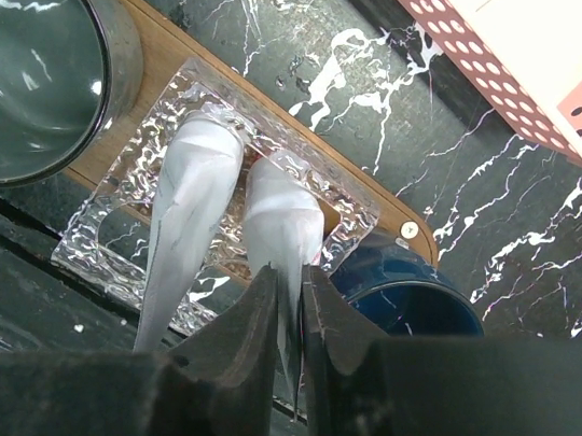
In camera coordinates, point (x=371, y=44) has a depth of 27.9 centimetres.
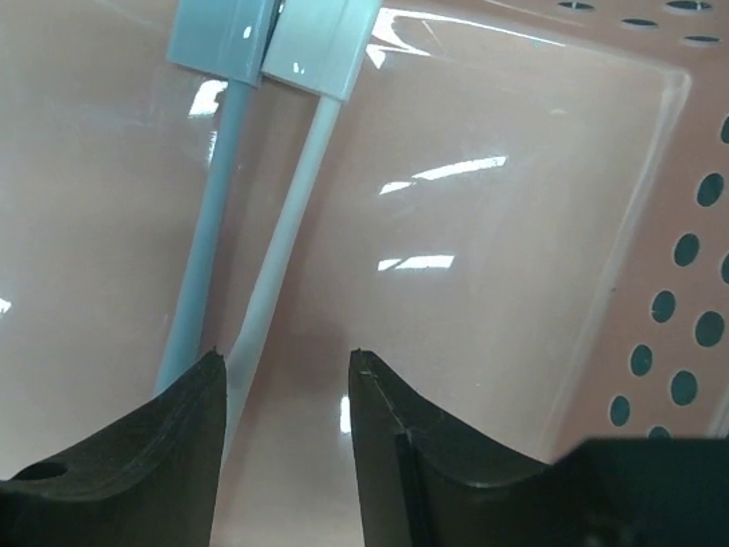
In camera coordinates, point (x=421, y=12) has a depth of 14.5 centimetres.
